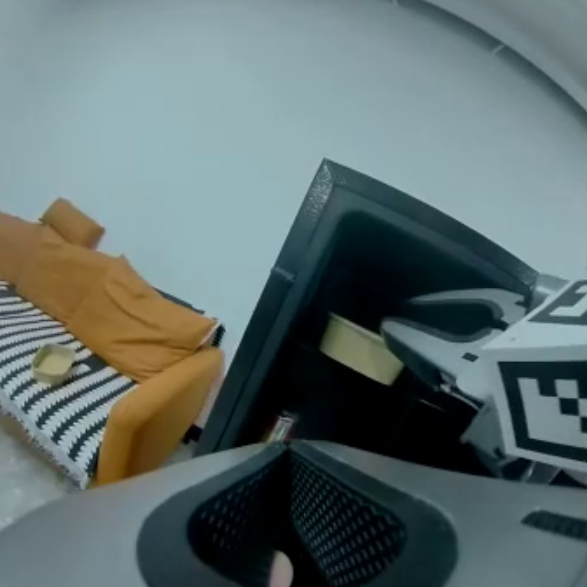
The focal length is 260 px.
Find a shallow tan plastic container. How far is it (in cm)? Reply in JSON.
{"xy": [360, 350], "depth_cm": 28.8}
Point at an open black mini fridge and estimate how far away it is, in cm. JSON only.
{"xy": [280, 331], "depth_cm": 23.1}
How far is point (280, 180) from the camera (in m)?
1.068
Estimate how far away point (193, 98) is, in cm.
102.8
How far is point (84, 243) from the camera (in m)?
1.074
